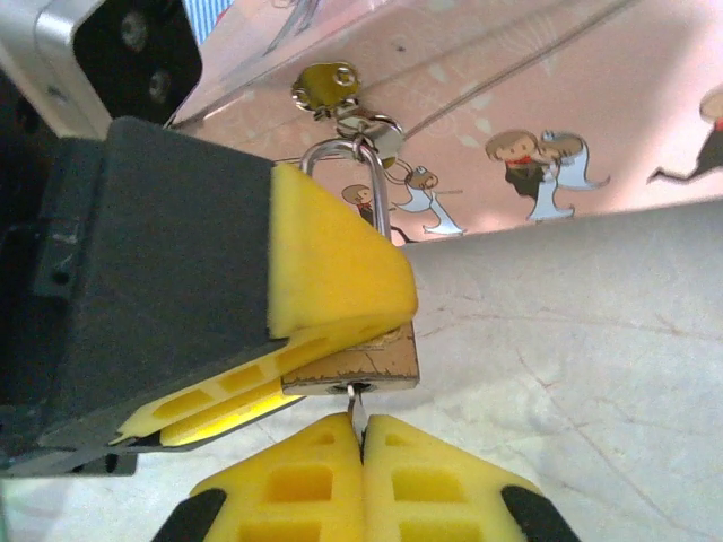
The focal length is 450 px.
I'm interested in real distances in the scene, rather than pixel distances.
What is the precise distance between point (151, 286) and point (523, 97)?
0.10 meters

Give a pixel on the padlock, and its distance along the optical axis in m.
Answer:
(367, 361), 0.092 m

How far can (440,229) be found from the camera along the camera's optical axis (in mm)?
163

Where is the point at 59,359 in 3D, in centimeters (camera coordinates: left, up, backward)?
(4.5, -1.3, -6.6)

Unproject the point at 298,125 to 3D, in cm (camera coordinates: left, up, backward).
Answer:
(1.8, 4.6, -13.8)

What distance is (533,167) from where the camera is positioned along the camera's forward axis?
12.9cm

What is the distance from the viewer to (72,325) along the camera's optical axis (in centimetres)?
6.8

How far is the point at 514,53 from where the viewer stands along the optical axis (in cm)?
10.2

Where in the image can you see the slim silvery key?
(355, 401)

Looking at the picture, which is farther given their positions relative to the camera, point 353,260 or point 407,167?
point 407,167

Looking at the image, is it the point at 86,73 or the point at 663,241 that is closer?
the point at 86,73

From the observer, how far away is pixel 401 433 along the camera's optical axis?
0.08m

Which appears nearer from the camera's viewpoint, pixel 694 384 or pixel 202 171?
pixel 202 171

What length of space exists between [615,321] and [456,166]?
70 millimetres

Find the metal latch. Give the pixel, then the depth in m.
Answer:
(330, 84), 0.120 m

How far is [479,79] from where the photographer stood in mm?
110

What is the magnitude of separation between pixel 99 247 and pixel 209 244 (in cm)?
1.8

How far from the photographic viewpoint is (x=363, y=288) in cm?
8.3

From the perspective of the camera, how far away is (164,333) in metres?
0.07

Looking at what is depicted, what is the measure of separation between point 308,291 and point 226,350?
0.052 feet

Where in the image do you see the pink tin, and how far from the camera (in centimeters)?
(588, 90), 10.6 centimeters
